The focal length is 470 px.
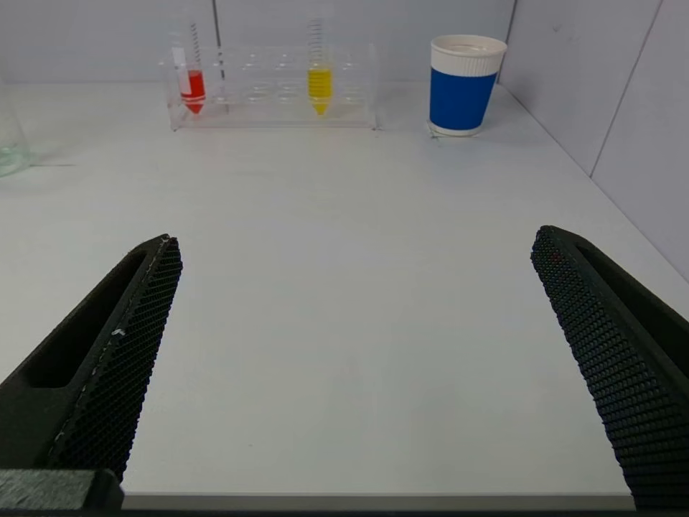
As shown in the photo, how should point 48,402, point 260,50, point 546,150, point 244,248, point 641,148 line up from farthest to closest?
point 260,50
point 546,150
point 641,148
point 244,248
point 48,402

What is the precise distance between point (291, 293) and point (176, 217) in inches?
5.49

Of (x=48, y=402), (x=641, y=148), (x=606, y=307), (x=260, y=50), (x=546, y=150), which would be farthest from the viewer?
(x=260, y=50)

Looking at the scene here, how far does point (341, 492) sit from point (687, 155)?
0.325m

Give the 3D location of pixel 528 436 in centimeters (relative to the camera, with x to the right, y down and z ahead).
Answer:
(9.1, 8.8, 23.4)

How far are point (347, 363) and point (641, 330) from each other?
19.4 cm

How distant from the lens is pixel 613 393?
90 millimetres

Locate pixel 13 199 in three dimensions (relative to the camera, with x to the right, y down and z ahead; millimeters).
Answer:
(-297, -52, 402)

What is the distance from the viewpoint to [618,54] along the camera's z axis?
0.416m

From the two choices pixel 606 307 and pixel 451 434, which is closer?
pixel 606 307

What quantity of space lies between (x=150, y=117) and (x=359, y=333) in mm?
423

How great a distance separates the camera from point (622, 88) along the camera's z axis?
0.408m

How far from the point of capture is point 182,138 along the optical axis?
1.667 ft

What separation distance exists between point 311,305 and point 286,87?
1.365ft

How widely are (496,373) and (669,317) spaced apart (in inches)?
7.34

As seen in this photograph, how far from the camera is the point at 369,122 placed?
0.545 metres

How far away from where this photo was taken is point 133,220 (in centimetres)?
37.9

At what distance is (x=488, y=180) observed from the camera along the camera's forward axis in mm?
448

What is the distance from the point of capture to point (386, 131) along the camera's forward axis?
0.537 m

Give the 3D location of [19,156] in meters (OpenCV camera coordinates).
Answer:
(-0.322, -0.101, 0.444)

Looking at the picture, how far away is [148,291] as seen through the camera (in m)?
0.100

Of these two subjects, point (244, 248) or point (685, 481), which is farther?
point (244, 248)

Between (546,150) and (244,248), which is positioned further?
(546,150)
